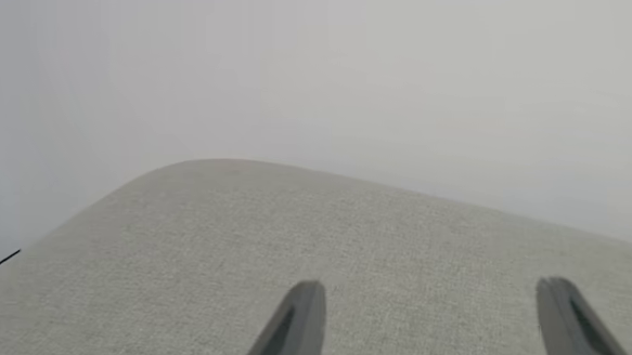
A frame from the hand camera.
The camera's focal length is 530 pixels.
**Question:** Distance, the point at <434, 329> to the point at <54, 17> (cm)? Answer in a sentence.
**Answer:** The point at <54, 17> lies at a distance from the point at <434, 329> of about 62.8 cm.

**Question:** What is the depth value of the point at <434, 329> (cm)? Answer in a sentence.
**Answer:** The distance from the camera to the point at <434, 329> is 29.4 cm.

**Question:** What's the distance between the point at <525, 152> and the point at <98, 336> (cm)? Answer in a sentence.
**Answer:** The actual distance between the point at <525, 152> and the point at <98, 336> is close to 45.3 cm.

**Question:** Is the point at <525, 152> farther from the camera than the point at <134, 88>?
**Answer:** no

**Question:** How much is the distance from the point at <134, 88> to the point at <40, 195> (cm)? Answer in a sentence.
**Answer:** The real-world distance between the point at <134, 88> and the point at <40, 195> is approximately 24.2 cm.

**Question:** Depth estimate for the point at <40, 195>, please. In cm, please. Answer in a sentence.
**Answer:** From the viewpoint of this photo, the point at <40, 195> is 83.7 cm away.

